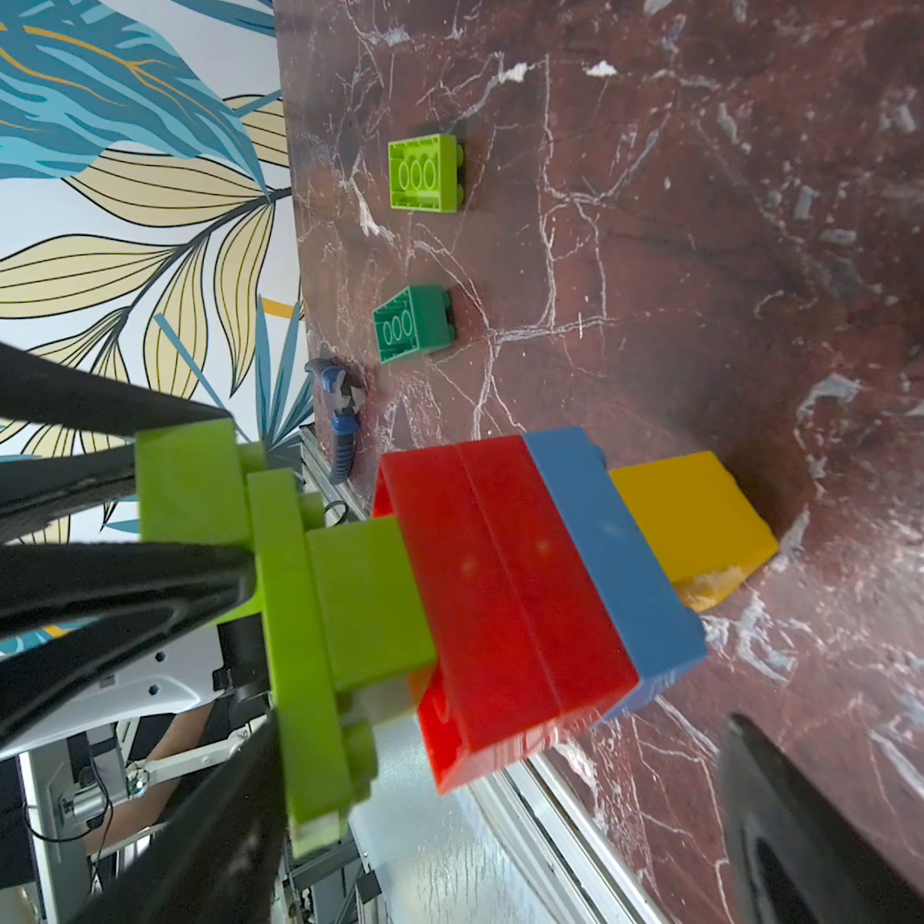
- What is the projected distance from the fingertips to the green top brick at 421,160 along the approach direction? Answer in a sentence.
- The along-axis distance from the fingertips to the green top brick at 421,160 works out to 9.5 inches.
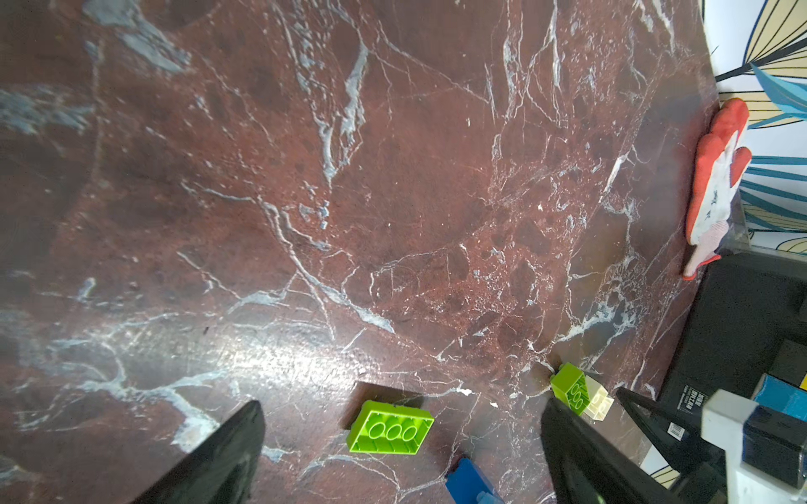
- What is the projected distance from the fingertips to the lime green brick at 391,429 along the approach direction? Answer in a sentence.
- The along-axis distance from the fingertips to the lime green brick at 391,429 works out to 2.9 inches.
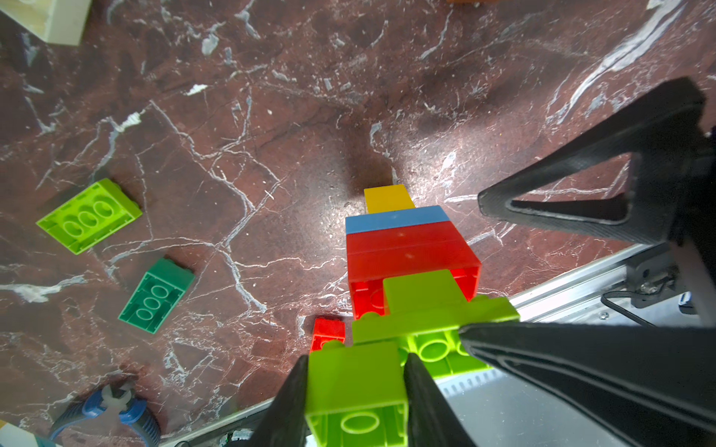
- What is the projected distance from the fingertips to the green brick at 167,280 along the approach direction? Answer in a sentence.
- The along-axis distance from the fingertips to the green brick at 167,280 works out to 4.0 inches.
